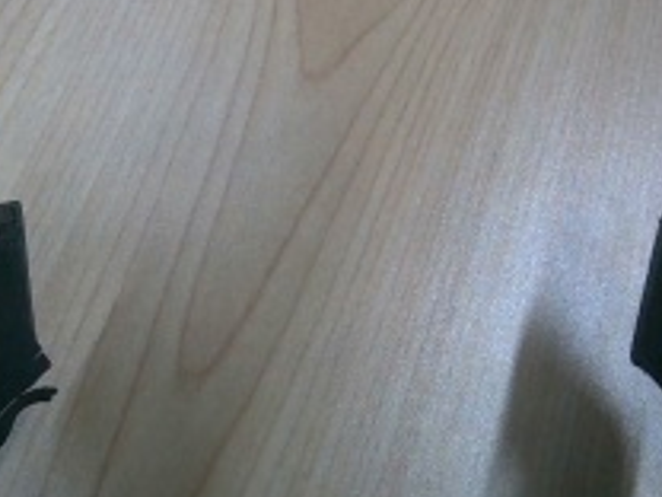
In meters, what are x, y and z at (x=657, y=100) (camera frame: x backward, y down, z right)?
(-0.130, -0.027, 0.059)

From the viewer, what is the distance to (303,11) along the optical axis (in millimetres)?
133

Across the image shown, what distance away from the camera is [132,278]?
0.111 m

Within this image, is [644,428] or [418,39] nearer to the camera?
[644,428]

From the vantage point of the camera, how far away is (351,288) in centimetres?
11.3

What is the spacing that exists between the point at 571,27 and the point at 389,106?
4.0 cm

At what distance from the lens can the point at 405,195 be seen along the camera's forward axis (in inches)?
4.71

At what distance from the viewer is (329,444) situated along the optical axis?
0.340 ft

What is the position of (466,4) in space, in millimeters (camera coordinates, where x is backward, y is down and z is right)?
(-136, -48, 26)

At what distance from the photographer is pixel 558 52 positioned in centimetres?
13.3

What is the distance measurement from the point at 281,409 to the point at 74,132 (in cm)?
6.1

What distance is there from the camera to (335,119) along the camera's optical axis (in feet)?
0.408

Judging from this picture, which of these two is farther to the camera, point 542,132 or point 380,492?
point 542,132

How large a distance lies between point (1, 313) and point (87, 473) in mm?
35

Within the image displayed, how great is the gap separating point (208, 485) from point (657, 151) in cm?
9.5

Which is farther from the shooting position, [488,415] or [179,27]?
[179,27]

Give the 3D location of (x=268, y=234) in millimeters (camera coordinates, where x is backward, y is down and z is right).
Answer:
(-115, -2, -11)

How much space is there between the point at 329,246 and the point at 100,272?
3.8 cm

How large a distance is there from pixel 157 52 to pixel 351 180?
4.5 centimetres

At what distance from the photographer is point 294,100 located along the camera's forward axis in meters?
0.125

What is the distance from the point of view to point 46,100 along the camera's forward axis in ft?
0.401
